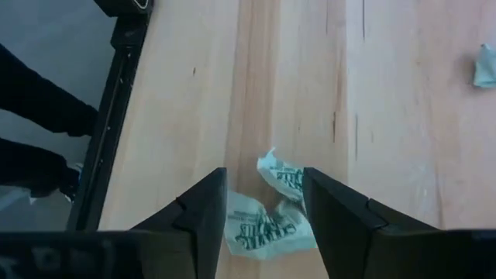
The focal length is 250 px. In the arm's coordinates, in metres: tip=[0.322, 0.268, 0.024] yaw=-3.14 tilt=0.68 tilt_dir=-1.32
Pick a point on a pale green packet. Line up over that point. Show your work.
Pale green packet: pixel (264, 236)
Where the gripper would land: (274, 186)
Gap right in the image: about -0.006 m
Gap up in the image: about -0.024 m
Image right, in the arm's axes = (cos(yaw), sin(yaw)) = (cos(-3.14), sin(-3.14)) = (-1.000, -0.002)
Image up, in the arm's axes = (-sin(yaw), cos(yaw)) = (0.002, -1.000)
Move = gap right * image right + gap up * image up = -0.006 * (-1.000, -0.002) + (-0.024) * (0.002, -1.000) = (0.006, 0.024) m
Target = tip + move = (0.322, 0.268) + (0.006, 0.024) = (0.328, 0.292) m
Length of the move = sqrt(0.006^2 + 0.024^2) = 0.025 m
Lined up to begin with (within 0.02 m)? 0.025 >= 0.02, so no
